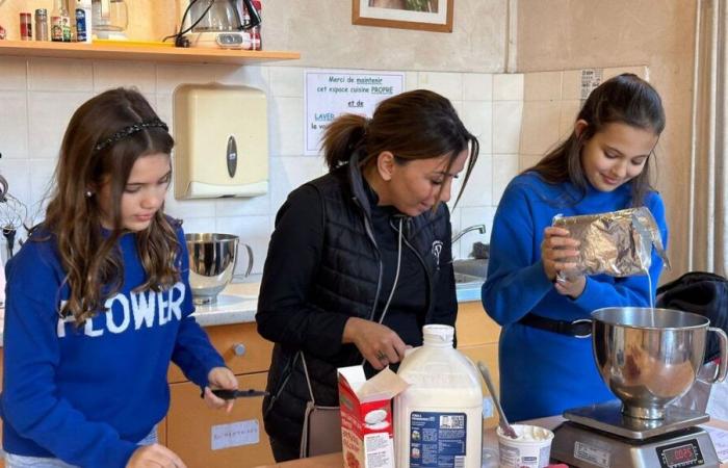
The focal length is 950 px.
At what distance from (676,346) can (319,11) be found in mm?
2195

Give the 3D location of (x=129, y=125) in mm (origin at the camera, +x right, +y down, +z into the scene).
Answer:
(-366, -170, 1480)

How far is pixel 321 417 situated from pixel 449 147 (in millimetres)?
541

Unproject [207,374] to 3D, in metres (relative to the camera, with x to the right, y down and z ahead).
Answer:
(-0.27, 0.24, 1.62)

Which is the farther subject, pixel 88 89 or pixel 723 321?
pixel 88 89

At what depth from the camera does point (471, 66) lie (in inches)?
143

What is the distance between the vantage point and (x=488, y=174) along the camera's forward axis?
3.71m

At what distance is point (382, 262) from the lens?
175cm

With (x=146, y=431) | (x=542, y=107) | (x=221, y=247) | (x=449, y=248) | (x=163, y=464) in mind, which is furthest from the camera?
(x=542, y=107)

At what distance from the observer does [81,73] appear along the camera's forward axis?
294cm

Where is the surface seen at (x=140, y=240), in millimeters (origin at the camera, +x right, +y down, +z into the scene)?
(-373, 11, 1583)

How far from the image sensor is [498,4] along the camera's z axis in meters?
3.68

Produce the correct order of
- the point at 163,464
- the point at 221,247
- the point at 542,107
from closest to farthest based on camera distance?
the point at 163,464
the point at 221,247
the point at 542,107

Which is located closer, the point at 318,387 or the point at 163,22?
the point at 318,387

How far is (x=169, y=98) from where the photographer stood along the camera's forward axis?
3.07m

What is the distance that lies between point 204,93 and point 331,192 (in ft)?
4.65

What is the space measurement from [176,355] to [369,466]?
49 cm

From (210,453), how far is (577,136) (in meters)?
1.51

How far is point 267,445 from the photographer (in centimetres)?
286

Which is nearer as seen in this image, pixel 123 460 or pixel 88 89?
pixel 123 460

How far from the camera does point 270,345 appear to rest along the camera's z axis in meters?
2.79

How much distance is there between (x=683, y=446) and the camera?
1.50m

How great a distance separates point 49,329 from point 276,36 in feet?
6.53
